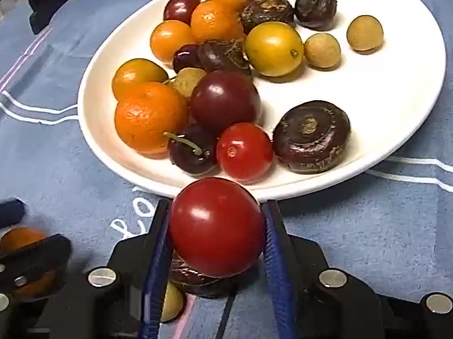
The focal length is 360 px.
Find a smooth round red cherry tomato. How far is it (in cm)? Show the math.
Pixel: (214, 221)
Endpoints: (168, 227), (263, 227)
Apparent size = 263 - 168 = 95 px
Physical size: about 2.9 cm
Distance from the camera = focal length * physical size / apparent size = 360 * 2.9 / 95 = 11.0 cm
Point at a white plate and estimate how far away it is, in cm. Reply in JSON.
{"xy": [386, 89], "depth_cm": 20.5}
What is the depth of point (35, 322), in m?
0.064
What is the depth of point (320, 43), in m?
0.223
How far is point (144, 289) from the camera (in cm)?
7.4
